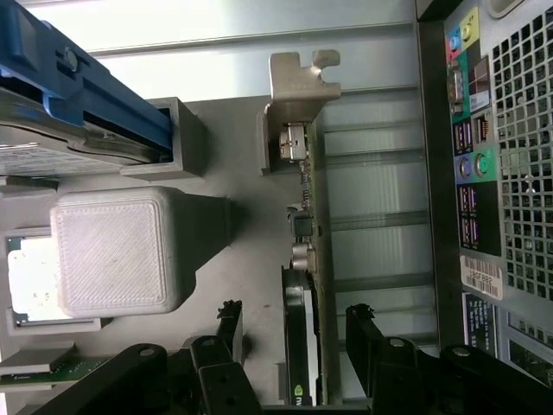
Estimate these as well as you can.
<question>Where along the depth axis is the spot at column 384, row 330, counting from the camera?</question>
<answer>21.9 centimeters</answer>
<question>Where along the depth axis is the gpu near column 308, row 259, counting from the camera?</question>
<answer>14.1 centimeters</answer>
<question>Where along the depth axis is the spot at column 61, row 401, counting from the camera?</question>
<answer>7.4 centimeters</answer>
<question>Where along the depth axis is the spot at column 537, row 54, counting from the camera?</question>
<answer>13.2 centimeters</answer>
